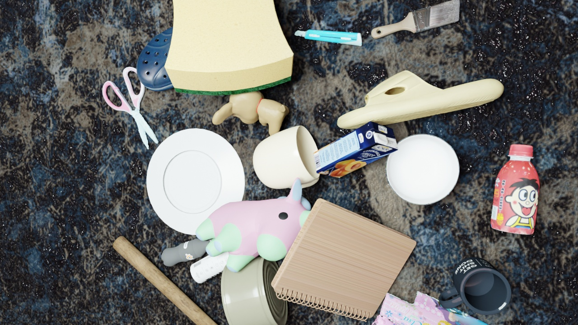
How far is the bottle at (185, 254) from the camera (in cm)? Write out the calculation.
Edges: (161, 257), (209, 241)
Actual span across the view ≈ 9.7 cm
Span in the image = sqrt((209 - 161)^2 + (257 - 241)^2) = 51 px
Focal length ≈ 410 px
Distance from the camera = focal length * actual span / span in the image = 410 * 9.7 / 51 = 78.0 cm
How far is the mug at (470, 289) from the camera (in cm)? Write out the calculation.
Edges: (438, 297), (511, 297)
Actual span across the view ≈ 11.5 cm
Span in the image = 511 - 438 = 73 px
Distance from the camera = focal length * actual span / span in the image = 410 * 11.5 / 73 = 64.6 cm
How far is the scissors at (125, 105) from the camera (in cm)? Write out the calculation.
Edges: (123, 70), (158, 143)
Actual span across the view ≈ 16.2 cm
Span in the image = sqrt((158 - 123)^2 + (143 - 70)^2) = 81 px
Distance from the camera = focal length * actual span / span in the image = 410 * 16.2 / 81 = 82.0 cm
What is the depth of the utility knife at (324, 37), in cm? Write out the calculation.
Edges: (296, 31), (362, 40)
Actual span across the view ≈ 12.0 cm
Span in the image = sqrt((362 - 296)^2 + (40 - 31)^2) = 67 px
Distance from the camera = focal length * actual span / span in the image = 410 * 12.0 / 67 = 73.4 cm
